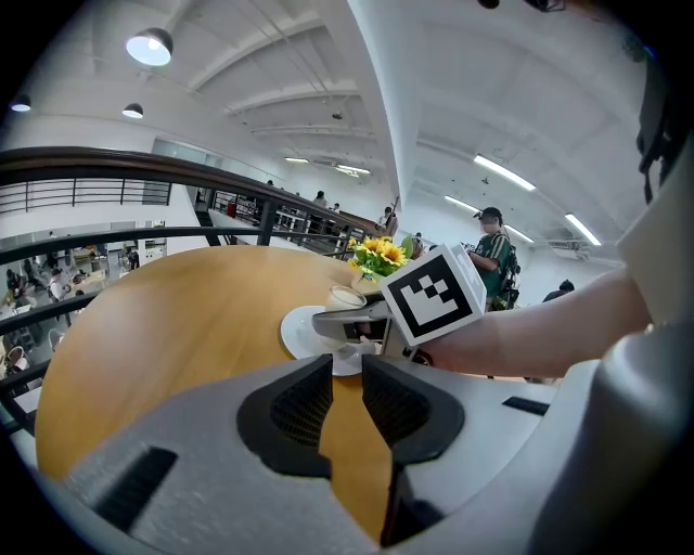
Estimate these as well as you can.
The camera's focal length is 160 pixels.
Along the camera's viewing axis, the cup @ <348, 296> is 0.23 metres out.
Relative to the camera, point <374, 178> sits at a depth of 5.57 metres.
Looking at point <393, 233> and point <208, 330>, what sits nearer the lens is point <208, 330>.
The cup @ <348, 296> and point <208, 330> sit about 0.20 metres from each other.
